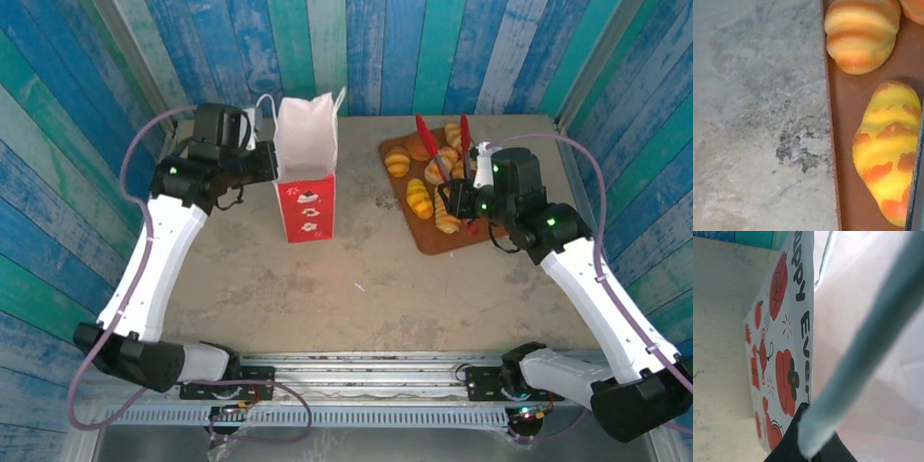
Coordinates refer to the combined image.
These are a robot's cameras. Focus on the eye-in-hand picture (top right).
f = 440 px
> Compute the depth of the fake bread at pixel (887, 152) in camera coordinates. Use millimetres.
The fake bread at pixel (887, 152) sits about 342 mm away.
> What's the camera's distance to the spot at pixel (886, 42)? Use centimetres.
41.3 cm, roughly.
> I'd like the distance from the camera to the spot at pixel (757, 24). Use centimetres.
Its depth is about 50.0 cm.
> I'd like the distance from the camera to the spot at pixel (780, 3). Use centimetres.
Looks like 50.5 cm.
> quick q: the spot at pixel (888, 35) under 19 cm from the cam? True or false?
false
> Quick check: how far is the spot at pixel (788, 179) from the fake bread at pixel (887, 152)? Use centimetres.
Best guess: 10.2 cm.
